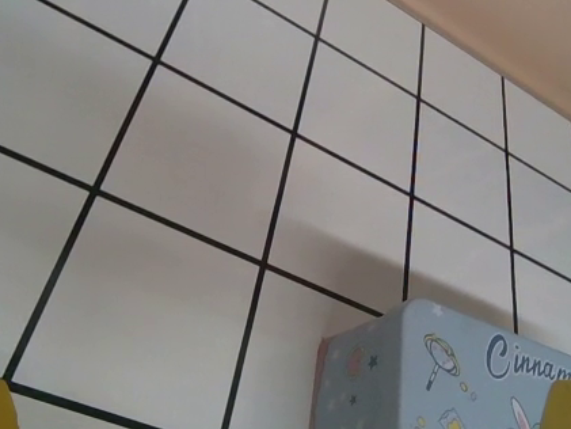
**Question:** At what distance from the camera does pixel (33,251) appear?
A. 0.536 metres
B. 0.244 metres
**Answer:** B. 0.244 metres

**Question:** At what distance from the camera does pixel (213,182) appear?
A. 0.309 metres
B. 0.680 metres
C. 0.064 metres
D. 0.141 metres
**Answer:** A. 0.309 metres

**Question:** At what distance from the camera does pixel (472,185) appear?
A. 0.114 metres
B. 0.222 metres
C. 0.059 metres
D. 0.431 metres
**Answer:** D. 0.431 metres

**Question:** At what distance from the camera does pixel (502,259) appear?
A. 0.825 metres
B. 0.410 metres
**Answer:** B. 0.410 metres

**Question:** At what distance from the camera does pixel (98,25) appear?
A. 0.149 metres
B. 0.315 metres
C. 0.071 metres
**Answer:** B. 0.315 metres

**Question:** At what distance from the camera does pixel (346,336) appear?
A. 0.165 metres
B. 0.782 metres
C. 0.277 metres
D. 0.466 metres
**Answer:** C. 0.277 metres

